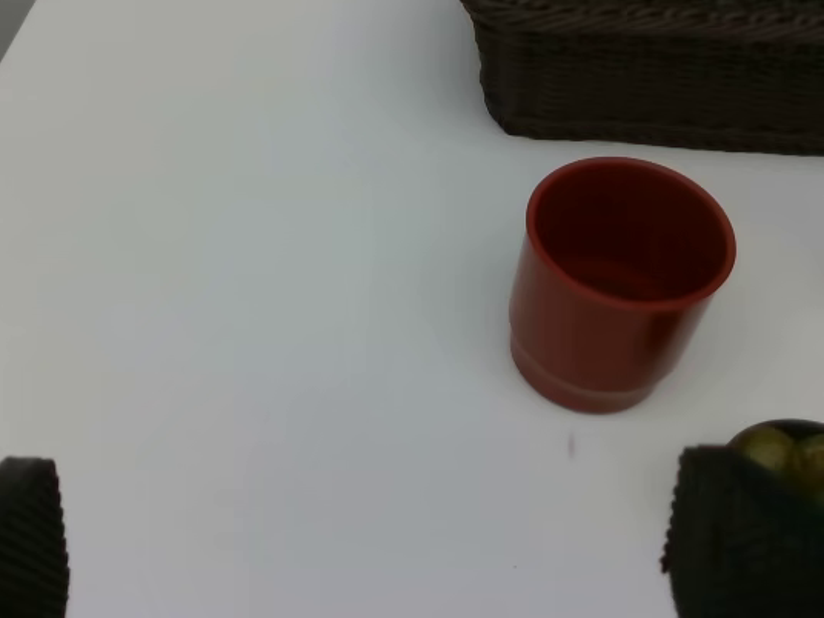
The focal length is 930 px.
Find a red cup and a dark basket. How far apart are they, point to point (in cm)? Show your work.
Red cup: at (627, 255), depth ~ 42.6 cm
Dark basket: at (647, 11), depth ~ 43.5 cm
Offset across the image ~ 11.4 cm
Depth offset = 43.5 - 42.6 = 0.9 cm
Distance = sqrt(offset across the image**2 + depth offset**2) = sqrt(11.4**2 + 0.9**2) = 11.4 cm
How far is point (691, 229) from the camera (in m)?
0.39
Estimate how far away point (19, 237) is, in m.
0.46
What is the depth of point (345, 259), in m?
0.46
